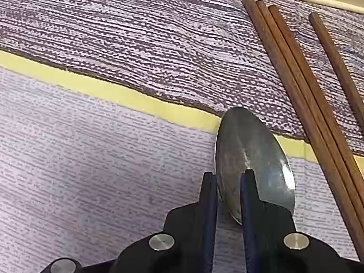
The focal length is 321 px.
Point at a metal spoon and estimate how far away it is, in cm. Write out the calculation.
Position in the image: (255, 161)
Edge pixels: (214, 170), (286, 156)
Apparent span = √((286 - 214)² + (170 - 156)²) = 73 px
Physical span ≈ 3.1 cm
Depth = focal length · physical span / apparent span = 321 · 3.1 / 73 = 13.6 cm
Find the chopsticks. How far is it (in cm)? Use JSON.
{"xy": [312, 114], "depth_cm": 17.0}
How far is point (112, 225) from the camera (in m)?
0.113
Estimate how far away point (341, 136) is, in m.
0.165
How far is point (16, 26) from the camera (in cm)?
15.7
